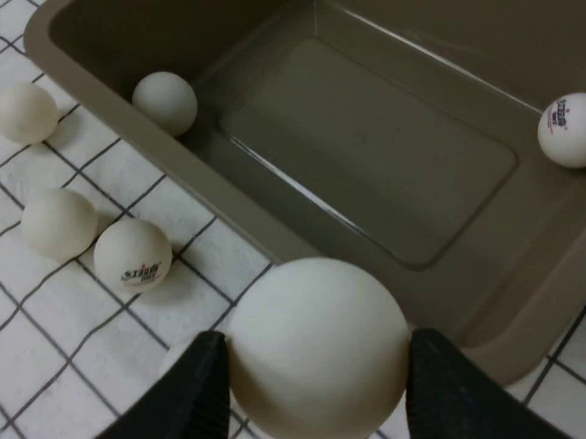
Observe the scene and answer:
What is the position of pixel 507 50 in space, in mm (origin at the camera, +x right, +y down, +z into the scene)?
(130, -103, 338)

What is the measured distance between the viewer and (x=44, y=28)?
0.300 m

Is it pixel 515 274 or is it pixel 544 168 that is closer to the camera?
pixel 515 274

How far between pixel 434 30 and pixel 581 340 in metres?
0.215

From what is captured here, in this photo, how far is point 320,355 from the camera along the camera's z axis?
0.103 metres

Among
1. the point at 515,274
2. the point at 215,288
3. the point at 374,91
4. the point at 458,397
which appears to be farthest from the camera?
the point at 374,91

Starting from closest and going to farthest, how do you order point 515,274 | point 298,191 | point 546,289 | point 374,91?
point 546,289 < point 515,274 < point 298,191 < point 374,91

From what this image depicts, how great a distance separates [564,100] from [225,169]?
7.92 inches

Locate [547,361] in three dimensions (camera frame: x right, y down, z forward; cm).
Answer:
(12.3, 6.9, 26.5)

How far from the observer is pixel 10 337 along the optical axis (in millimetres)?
319

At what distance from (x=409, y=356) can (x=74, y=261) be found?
0.275 m

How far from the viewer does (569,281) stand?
192 millimetres

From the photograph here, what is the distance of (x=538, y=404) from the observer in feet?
0.840

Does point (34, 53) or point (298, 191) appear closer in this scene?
point (34, 53)

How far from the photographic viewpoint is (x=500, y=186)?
0.322 metres

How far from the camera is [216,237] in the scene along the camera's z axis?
331 mm

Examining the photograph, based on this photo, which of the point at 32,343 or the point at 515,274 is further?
the point at 32,343

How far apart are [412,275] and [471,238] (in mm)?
40

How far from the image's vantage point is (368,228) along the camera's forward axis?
1.042 feet

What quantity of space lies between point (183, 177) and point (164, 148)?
0.064ft

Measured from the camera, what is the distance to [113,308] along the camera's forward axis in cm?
31.9

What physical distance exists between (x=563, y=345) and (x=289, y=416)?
212 millimetres

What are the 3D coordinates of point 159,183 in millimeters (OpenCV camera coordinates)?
(-85, -23, 357)
